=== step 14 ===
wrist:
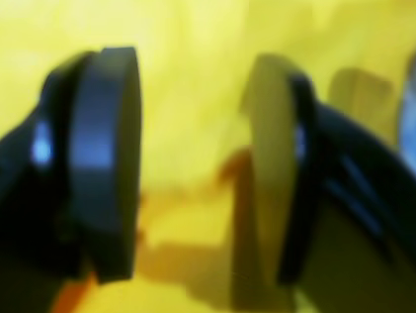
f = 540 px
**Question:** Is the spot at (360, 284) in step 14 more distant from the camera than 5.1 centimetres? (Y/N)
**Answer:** Y.

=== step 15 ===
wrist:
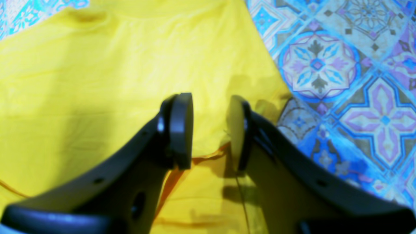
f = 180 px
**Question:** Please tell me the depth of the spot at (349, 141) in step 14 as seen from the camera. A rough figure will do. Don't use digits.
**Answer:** Nine centimetres.

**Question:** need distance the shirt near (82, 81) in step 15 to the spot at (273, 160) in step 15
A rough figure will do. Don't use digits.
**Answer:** Twenty-nine centimetres.

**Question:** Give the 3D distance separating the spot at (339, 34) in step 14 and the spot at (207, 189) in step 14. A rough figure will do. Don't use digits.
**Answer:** Eight centimetres.

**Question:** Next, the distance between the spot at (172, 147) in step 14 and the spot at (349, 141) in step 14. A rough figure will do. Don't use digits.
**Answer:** Thirteen centimetres.

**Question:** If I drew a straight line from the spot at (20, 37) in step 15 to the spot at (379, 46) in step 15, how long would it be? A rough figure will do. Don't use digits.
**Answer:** Fifty-four centimetres.

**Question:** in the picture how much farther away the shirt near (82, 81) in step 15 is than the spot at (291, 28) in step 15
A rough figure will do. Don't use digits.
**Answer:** Four centimetres.

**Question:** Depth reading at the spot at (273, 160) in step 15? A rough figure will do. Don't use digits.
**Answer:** Seven centimetres.

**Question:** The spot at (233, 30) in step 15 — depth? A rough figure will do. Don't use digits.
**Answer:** Twenty-three centimetres.

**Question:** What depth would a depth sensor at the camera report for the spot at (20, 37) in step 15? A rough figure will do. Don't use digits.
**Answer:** Thirty centimetres.

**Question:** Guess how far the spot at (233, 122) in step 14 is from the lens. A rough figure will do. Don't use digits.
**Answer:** Twenty-one centimetres.

